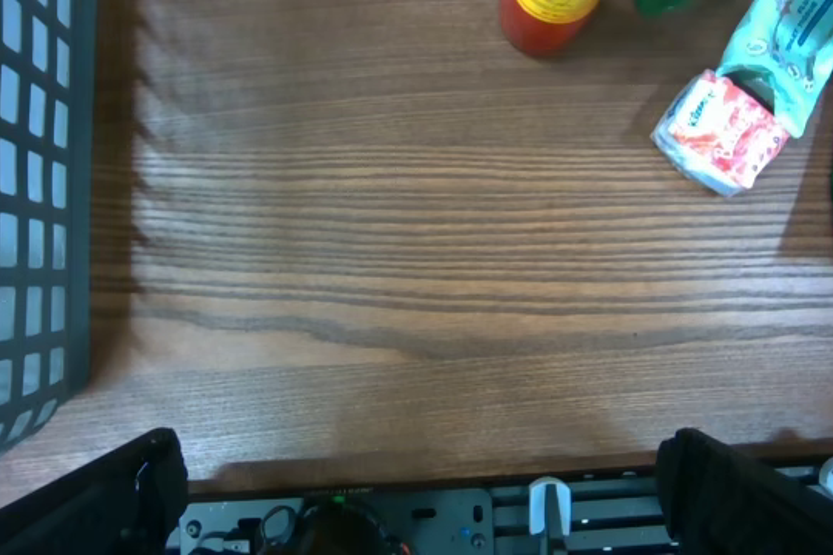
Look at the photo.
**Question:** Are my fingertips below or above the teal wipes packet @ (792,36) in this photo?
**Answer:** Below

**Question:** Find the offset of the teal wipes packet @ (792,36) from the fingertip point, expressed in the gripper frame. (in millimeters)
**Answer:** Right 244 mm / up 72 mm / forward 301 mm

